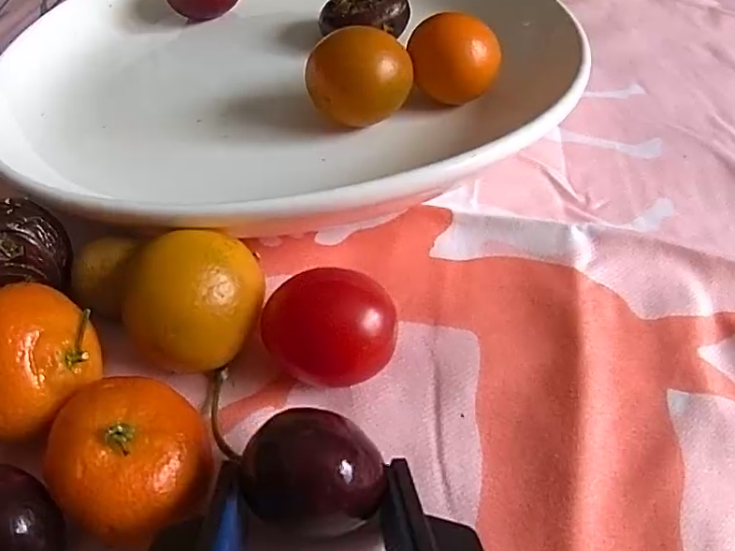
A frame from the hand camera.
the red cherry tomato at column 327, row 324 width: 32 mm.
larger camera distance the dark round fruit at column 6, row 517 or the dark brown fruit at column 380, row 7: The dark brown fruit.
nearest pick (the red cherry tomato at column 327, row 324, the white plate): The red cherry tomato.
